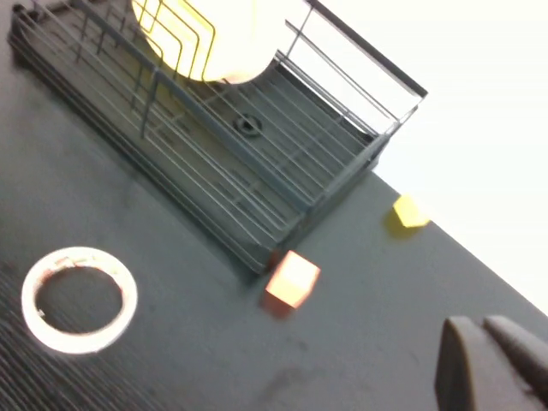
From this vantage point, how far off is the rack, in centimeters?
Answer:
67.9 centimetres
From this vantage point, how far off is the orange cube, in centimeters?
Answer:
52.9 centimetres
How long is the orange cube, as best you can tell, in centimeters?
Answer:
6.3 centimetres
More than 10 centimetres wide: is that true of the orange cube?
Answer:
nope
